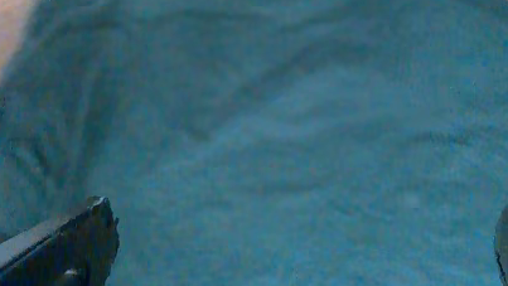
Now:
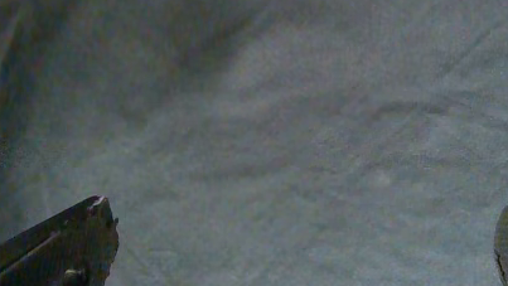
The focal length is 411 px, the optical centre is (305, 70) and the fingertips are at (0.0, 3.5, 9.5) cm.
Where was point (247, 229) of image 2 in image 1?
[289, 239]
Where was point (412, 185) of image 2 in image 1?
[438, 207]
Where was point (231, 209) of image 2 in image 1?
[276, 220]
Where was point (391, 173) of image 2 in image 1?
[420, 195]
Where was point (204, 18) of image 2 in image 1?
[266, 54]
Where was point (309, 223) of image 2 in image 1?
[345, 236]
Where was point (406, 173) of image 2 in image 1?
[433, 195]
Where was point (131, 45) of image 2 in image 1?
[201, 74]
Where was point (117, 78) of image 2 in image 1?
[187, 101]
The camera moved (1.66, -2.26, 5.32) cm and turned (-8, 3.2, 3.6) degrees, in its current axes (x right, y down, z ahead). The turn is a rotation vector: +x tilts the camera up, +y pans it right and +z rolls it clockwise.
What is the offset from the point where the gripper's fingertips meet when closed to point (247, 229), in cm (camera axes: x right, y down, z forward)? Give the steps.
In image 1: (289, 239)
Lens distortion: small
Corrected for the turn = (289, 239) rotated by (8, -3.2, -3.6) degrees = (276, 177)
Shift in y = 177 − 229 = -52 px
Pixels from centre = 177 − 70 = 107 px
Depth = (focal length × move down − pixels from centre × move ahead) / shift = (411 × (-2.26) − 107 × 5.32) / (-52) = (-928.86 − 569.24) / (-52) = -1498.1 / (-52) = 28.8 cm
Right of the camera = (x − centre x) × depth / focal length = (247 − 305) × 28.8 / 411 = -4.1 cm
Down from the camera = (y − centre y) × depth / focal length = (229 − 70) × 28.8 / 411 = 11.1 cm
Offset = (right, down, depth) − fingertips = (-4.1, 11.1, 28.8) − (0.0, 3.5, 9.5) = (-4.1, 7.6, 19.3) cm
If I closed now, would that point be between the fingertips? no
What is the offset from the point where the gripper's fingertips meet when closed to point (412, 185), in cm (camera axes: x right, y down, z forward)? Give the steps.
In image 1: (438, 207)
Lens distortion: small
Corrected for the turn = (438, 207) rotated by (8, -3.2, -3.6) degrees = (415, 137)
Shift in y = 137 − 185 = -48 px
Pixels from centre = 137 − 70 = 67 px
Depth = (focal length × move down − pixels from centre × move ahead) / shift = (411 × (-2.26) − 67 × 5.32) / (-48) = (-928.86 − 356.44) / (-48) = -1285.3 / (-48) = 26.8 cm
Right of the camera = (x − centre x) × depth / focal length = (412 − 305) × 26.8 / 411 = 7.0 cm
Down from the camera = (y − centre y) × depth / focal length = (185 − 70) × 26.8 / 411 = 7.5 cm
Offset = (right, down, depth) − fingertips = (7.0, 7.5, 26.8) − (0.0, 3.5, 9.5) = (7.0, 4.0, 17.3) cm
If I closed now, would that point be between the fingertips? no
